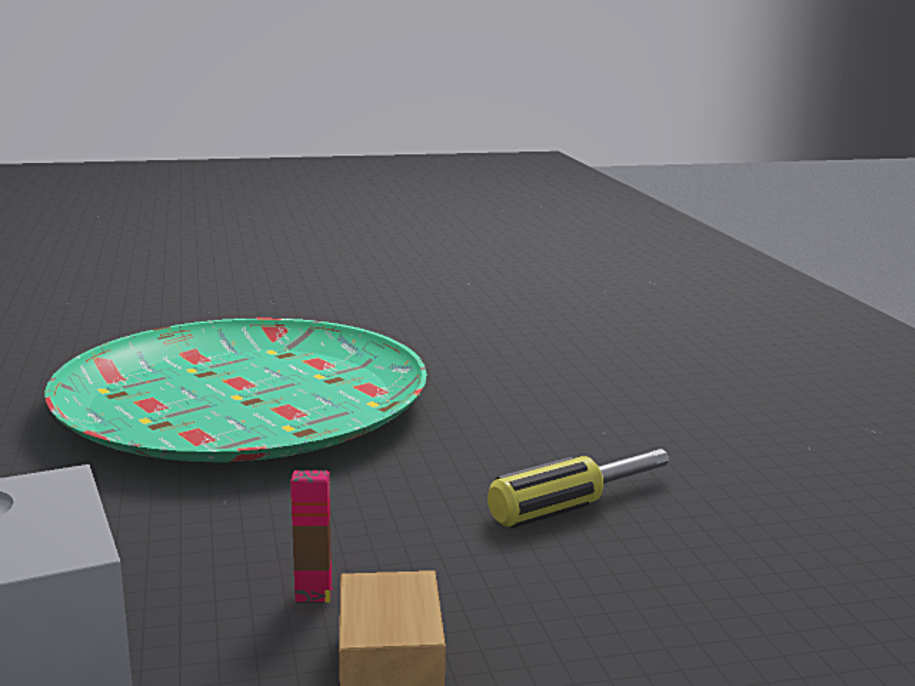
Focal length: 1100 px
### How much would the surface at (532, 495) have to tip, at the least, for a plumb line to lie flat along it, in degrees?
39

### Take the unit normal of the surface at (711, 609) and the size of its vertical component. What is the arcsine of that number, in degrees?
90

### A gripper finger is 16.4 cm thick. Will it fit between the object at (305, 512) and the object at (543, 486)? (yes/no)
no

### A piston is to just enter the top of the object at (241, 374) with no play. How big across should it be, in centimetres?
23.8

